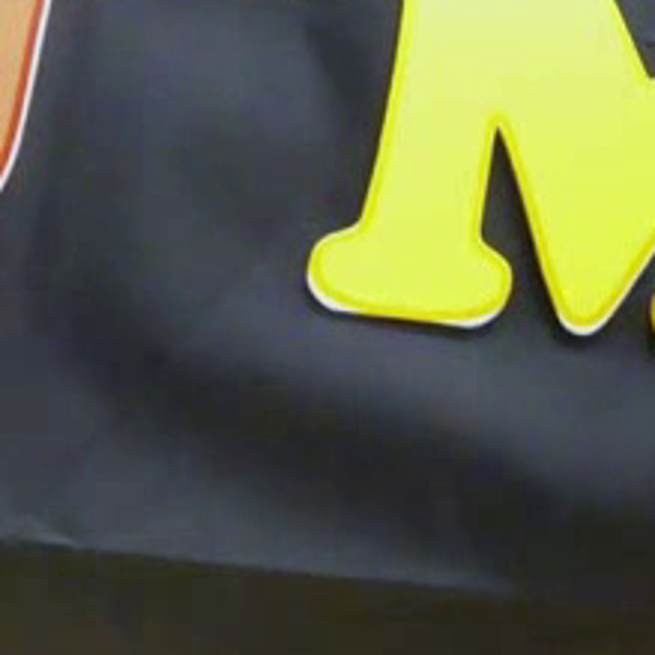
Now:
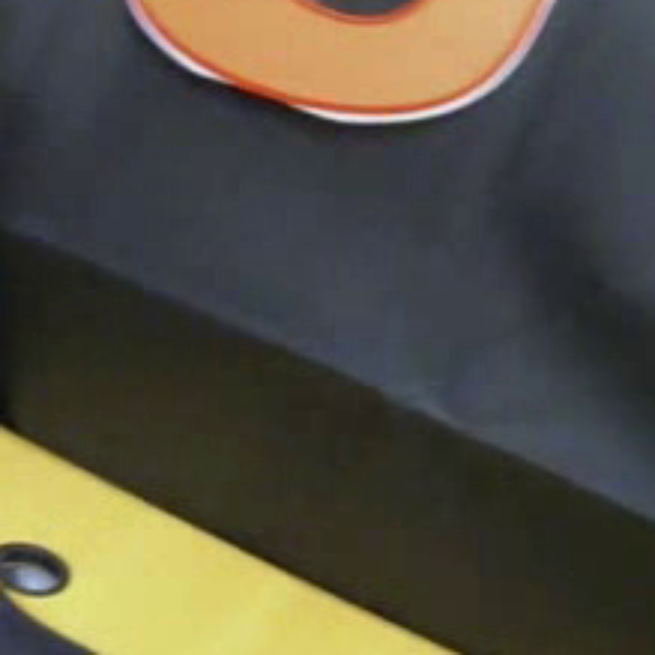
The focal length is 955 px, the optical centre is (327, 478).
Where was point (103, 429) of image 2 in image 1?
out of view
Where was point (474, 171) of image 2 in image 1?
[8, 284]
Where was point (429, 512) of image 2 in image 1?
[91, 628]
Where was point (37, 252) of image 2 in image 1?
out of view
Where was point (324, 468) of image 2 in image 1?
out of view
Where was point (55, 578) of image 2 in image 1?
out of view
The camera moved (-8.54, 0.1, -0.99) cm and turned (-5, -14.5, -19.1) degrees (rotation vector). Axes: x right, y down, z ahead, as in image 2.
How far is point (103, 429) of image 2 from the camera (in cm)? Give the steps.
In image 1: out of view, so can't triangulate
Depth by eye: about 69.1 cm
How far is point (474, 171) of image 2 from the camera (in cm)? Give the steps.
In image 1: (8, 284)
Lens distortion: too large to triangulate
Depth by eye: about 53.4 cm
